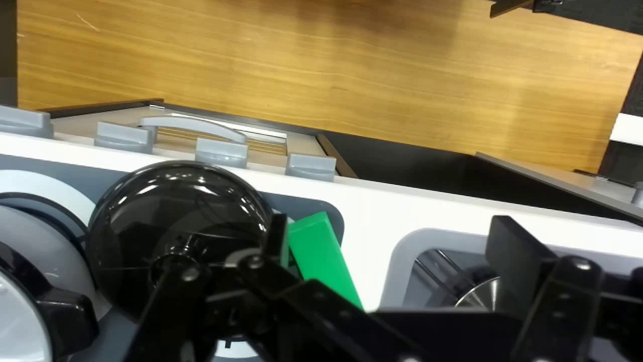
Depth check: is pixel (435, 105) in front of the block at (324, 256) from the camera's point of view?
No.
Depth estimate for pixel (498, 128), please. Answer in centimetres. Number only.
78.2
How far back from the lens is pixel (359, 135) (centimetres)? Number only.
69.6
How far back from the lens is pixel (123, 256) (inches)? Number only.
8.8
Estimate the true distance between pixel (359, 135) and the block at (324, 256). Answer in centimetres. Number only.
48.8
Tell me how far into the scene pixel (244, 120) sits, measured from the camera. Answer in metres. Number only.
0.654
